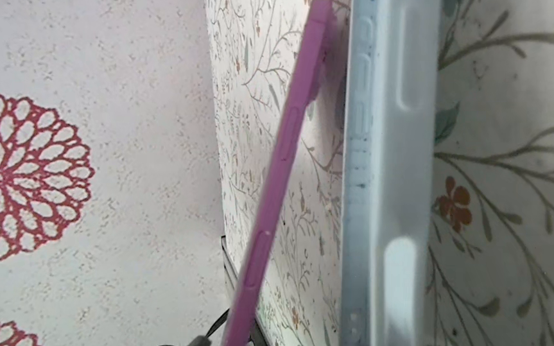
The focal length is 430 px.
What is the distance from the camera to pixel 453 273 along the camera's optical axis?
124 millimetres

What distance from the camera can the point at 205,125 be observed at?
0.756 meters

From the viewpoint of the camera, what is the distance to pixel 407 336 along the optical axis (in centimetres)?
7.3

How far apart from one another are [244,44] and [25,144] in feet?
1.414

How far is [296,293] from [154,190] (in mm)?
477

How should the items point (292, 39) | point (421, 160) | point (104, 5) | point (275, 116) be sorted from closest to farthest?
point (421, 160)
point (292, 39)
point (275, 116)
point (104, 5)

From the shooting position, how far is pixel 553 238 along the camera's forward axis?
0.084 m

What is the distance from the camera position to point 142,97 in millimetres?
731

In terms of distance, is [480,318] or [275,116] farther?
[275,116]

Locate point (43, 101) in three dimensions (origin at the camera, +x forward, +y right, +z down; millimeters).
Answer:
(705, -306, -99)

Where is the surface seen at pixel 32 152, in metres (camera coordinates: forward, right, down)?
(0.712, -0.319, -0.033)

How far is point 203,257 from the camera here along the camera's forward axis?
2.580 ft

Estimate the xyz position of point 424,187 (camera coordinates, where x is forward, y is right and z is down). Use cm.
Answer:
(7.2, 2.5, 0.2)

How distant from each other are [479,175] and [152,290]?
0.728 meters

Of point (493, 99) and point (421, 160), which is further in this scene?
point (493, 99)

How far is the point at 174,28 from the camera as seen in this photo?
72.7 cm

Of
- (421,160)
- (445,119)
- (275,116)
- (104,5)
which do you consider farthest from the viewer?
(104,5)

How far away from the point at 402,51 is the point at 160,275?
29.39 inches

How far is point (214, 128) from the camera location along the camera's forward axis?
0.759 metres

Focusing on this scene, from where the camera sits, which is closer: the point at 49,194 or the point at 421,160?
the point at 421,160

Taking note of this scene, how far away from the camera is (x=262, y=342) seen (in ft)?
1.525

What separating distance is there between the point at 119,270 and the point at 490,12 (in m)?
0.739
